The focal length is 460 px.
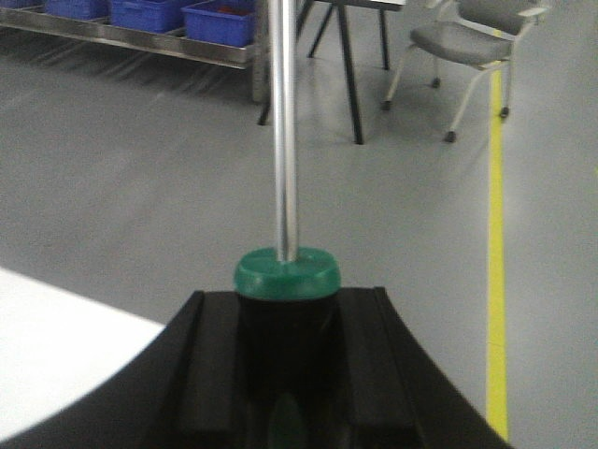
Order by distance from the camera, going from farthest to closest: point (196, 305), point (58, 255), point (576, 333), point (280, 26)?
point (58, 255), point (576, 333), point (280, 26), point (196, 305)

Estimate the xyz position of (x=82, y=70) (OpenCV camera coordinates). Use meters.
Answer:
(-1.252, -0.802, 2.839)

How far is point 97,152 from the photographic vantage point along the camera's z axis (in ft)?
7.163

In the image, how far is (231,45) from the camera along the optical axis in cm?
234.5

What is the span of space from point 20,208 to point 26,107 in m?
0.865

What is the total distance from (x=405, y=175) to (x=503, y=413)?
1137 millimetres

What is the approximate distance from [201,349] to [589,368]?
1.697 m

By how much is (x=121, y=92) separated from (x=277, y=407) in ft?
9.227

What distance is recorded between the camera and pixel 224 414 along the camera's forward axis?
2.85 inches

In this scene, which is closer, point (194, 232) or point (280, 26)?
point (280, 26)

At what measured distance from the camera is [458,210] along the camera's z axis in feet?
6.541

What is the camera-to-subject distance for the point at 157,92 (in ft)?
8.805

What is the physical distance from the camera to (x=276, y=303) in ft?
0.297

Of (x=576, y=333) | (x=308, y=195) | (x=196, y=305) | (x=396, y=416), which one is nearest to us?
(x=396, y=416)

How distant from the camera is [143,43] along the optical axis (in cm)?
245.9

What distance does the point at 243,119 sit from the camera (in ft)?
8.210

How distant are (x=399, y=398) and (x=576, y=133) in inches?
117.82

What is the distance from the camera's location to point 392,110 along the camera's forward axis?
2.674m

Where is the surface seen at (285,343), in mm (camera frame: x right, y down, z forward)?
(-1, 29, 94)

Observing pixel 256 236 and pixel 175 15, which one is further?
pixel 175 15

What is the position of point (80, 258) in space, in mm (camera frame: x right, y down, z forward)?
(-742, 201, 1664)

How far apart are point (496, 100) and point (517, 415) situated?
206.1 cm

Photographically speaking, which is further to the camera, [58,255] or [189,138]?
[189,138]
